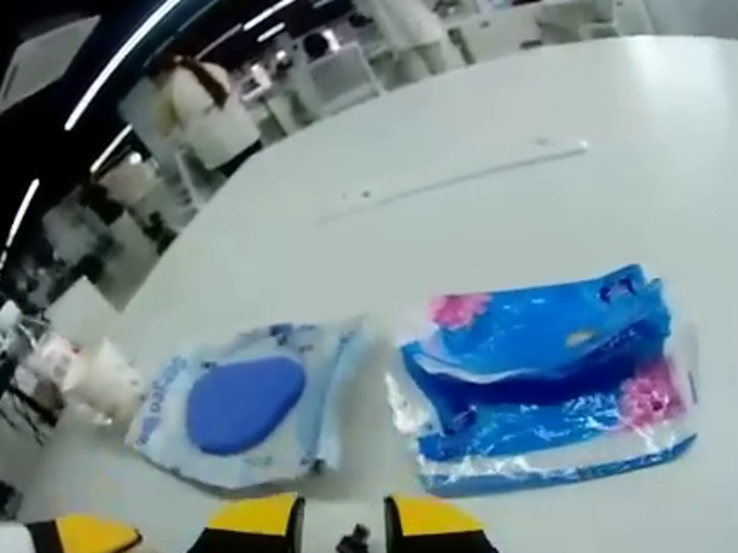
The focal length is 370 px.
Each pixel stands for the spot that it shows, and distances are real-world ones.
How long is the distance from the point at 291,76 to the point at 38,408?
326.9cm

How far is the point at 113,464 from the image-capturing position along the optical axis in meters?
0.25

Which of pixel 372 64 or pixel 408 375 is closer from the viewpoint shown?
pixel 408 375

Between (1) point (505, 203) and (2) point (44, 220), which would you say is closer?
(1) point (505, 203)

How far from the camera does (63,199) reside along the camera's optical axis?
3.33 m

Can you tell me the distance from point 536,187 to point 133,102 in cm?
493.7

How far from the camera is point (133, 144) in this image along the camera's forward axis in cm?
375.5

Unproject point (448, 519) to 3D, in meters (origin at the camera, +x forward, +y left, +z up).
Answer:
(0.082, -0.023, -0.064)

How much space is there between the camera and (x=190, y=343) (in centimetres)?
34.1

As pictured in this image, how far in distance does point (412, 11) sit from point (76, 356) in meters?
2.56

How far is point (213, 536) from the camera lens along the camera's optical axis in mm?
58

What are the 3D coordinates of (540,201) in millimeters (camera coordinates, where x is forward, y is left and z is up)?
(258, -132, 60)

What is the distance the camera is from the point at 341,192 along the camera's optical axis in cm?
43.9

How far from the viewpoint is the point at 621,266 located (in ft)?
0.59

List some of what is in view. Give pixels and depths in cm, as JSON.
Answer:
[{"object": "wipes packet", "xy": [249, 406], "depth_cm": 21.5}, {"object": "blue tissue pack", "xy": [543, 375], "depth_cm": 13.9}]

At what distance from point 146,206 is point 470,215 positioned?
13.587 feet

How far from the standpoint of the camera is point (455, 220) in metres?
0.29
